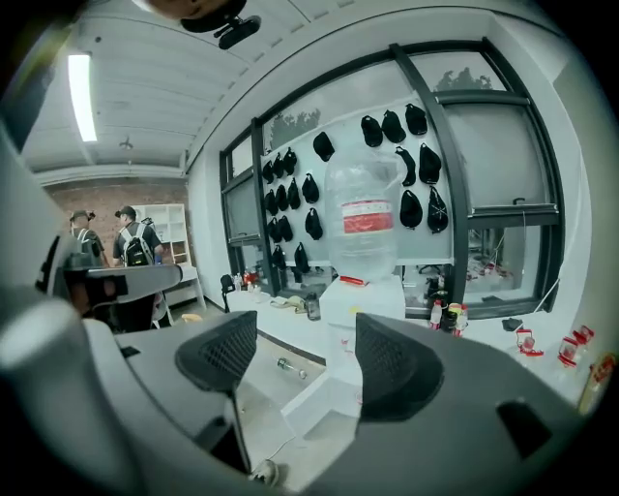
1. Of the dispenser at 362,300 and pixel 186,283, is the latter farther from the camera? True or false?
true
